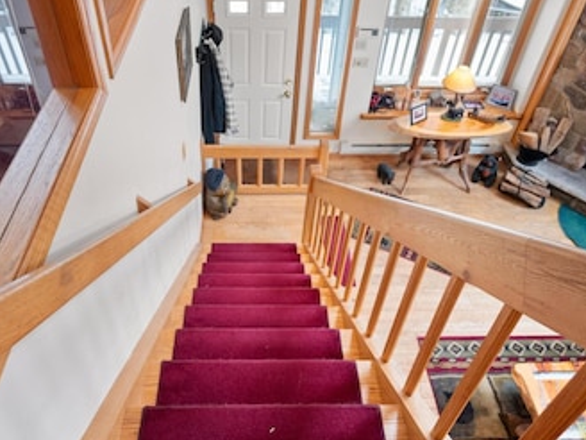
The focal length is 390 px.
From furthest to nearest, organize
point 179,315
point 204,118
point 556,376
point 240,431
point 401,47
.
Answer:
point 401,47
point 204,118
point 556,376
point 179,315
point 240,431

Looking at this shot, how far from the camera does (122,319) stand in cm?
135

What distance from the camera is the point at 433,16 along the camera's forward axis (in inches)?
155

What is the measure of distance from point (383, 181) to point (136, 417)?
3.51m

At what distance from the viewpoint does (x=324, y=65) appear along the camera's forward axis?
4.09m

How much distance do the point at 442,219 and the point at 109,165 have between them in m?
0.95

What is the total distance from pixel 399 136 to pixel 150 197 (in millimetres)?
3570

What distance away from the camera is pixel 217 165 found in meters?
4.13

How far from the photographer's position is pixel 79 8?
0.80 m

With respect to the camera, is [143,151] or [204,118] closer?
[143,151]

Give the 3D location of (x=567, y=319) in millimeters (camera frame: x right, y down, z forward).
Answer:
(389, 135, 625)

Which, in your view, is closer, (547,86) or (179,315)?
(179,315)

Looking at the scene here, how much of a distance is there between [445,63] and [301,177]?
85.3 inches

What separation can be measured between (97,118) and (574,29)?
4740 millimetres

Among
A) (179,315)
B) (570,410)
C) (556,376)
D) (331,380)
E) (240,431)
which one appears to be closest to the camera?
(570,410)

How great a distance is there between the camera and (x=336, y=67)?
408 cm

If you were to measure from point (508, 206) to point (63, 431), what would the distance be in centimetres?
421

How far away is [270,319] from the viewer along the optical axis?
1847mm

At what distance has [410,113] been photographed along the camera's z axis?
3975mm

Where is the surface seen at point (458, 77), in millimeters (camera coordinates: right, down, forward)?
(1581, -1435, 3833)

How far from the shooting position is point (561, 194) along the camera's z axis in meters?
4.12

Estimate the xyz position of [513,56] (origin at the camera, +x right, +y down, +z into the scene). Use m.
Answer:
(2.39, -1.85, 4.35)
